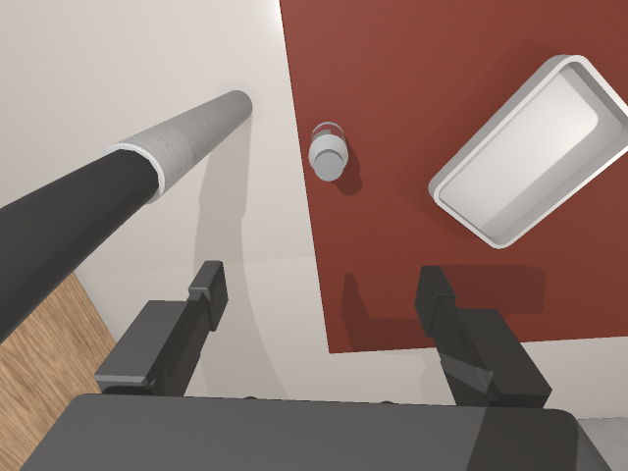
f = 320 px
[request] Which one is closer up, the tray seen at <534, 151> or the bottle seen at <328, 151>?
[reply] It looks like the bottle is nearer.
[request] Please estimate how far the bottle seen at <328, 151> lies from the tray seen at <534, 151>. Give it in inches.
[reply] About 12 in.
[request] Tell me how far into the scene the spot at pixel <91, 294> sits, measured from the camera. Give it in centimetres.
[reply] About 140 cm.
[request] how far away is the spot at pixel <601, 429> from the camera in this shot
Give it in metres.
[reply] About 1.68 m from the camera.
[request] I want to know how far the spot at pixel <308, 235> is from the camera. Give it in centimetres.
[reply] Around 122 cm.
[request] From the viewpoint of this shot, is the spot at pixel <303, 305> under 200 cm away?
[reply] Yes
